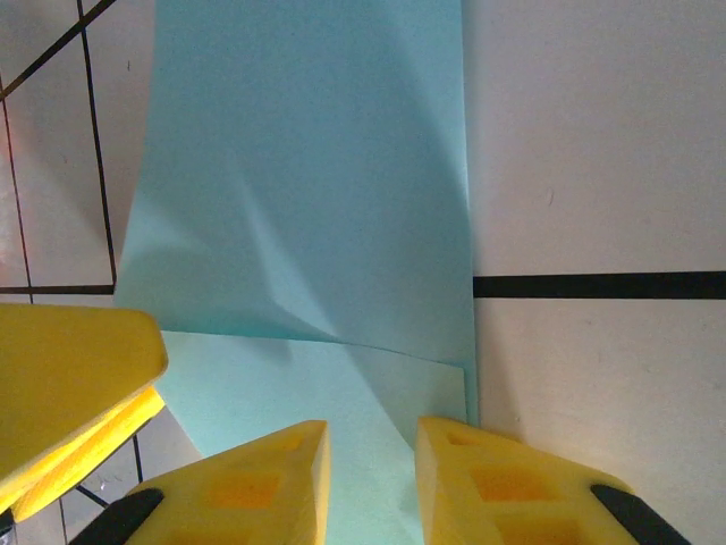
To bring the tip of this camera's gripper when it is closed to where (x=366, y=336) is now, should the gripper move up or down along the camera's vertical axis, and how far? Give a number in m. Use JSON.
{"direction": "up", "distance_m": 0.021}

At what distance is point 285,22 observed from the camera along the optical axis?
0.104m

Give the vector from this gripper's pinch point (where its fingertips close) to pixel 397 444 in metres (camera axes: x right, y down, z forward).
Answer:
(0.006, 0.002, 0.004)

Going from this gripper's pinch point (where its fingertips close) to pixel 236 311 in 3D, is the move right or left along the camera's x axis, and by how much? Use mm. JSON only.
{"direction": "left", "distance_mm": 37}

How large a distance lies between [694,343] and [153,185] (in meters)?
0.149

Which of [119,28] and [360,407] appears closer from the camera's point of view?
[360,407]

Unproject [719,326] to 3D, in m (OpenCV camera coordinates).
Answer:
(0.050, 0.007, 0.062)

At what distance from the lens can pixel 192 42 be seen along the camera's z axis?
127mm

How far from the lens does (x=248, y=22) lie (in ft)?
0.366

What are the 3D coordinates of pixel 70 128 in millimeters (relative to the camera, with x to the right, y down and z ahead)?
(-120, -61, 183)

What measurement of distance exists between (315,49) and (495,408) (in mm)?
85

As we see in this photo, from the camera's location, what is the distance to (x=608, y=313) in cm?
7.0

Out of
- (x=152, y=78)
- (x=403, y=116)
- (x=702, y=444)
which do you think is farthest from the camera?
(x=152, y=78)

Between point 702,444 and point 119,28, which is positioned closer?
point 702,444

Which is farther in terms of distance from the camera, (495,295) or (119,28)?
(119,28)

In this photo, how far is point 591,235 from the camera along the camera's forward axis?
70 millimetres

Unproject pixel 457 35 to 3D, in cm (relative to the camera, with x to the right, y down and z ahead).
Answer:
(1.7, -4.3, 8.0)

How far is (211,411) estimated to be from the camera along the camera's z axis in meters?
0.135

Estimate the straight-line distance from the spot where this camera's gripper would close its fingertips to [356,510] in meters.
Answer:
0.025

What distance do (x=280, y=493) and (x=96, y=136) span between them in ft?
0.531

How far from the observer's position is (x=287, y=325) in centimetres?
11.4

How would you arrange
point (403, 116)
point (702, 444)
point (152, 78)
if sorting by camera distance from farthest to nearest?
point (152, 78)
point (403, 116)
point (702, 444)

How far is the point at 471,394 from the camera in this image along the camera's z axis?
8.6 centimetres

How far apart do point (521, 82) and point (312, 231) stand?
54mm

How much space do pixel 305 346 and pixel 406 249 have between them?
38 millimetres

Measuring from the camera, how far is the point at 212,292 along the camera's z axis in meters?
0.132
